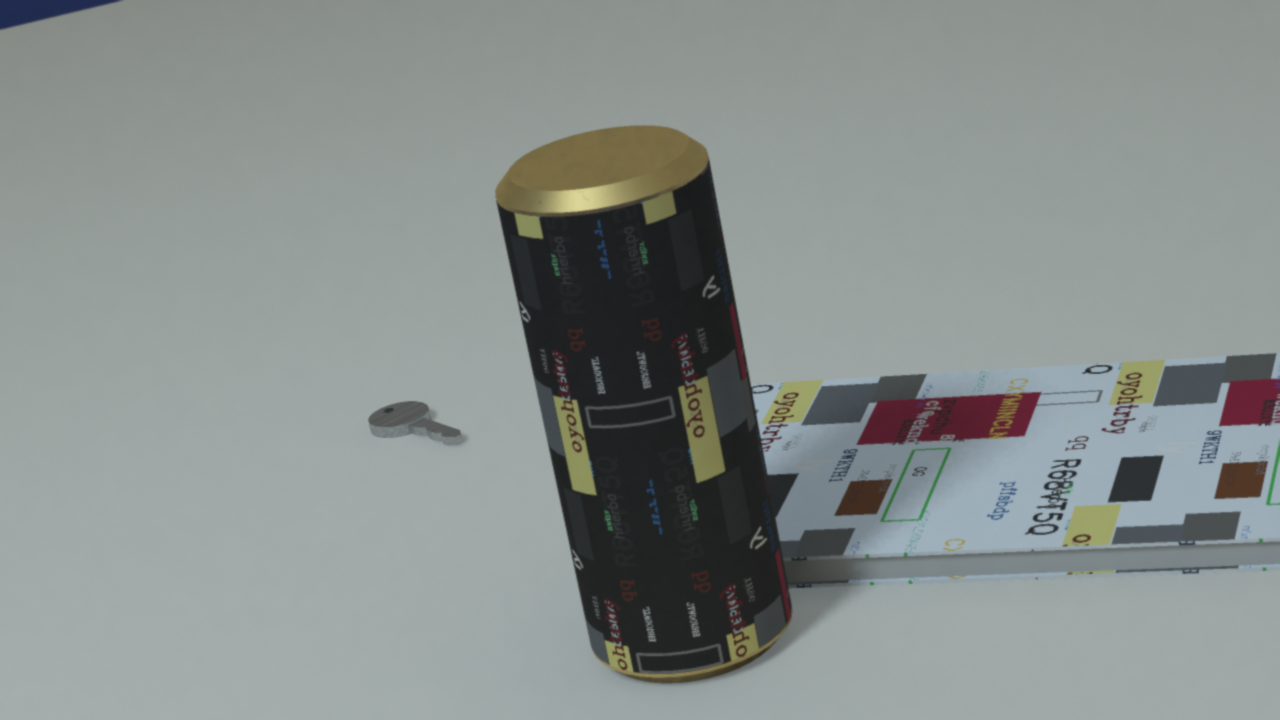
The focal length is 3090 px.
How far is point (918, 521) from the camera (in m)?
0.821
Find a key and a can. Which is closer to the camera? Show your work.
Key: at (411, 423), depth ≈ 96.7 cm
Can: at (646, 401), depth ≈ 74.8 cm
Comparison: 74.8 < 96.7
Answer: can
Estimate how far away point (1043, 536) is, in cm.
79.9
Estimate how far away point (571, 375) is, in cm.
75.0
